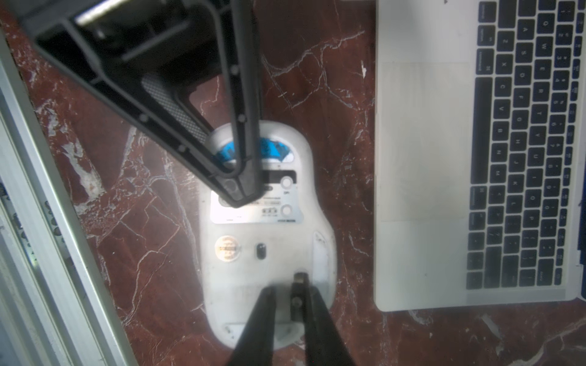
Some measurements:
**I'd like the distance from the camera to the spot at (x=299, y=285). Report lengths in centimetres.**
9.2

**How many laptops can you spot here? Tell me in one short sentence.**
There is one laptop.

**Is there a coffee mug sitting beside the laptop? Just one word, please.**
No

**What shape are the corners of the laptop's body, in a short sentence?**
The laptop's corners are rounded.

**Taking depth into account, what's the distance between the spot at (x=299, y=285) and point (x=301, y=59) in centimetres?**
18.0

